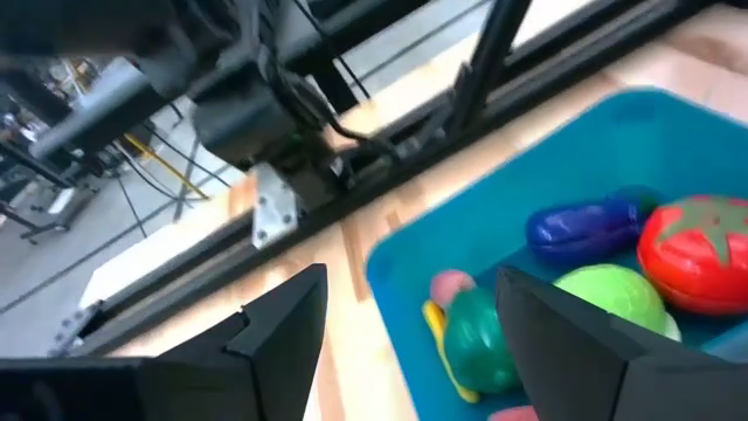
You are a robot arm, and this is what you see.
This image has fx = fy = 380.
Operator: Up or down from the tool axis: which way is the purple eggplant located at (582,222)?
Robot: down
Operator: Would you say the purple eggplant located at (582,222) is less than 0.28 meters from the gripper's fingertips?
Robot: yes
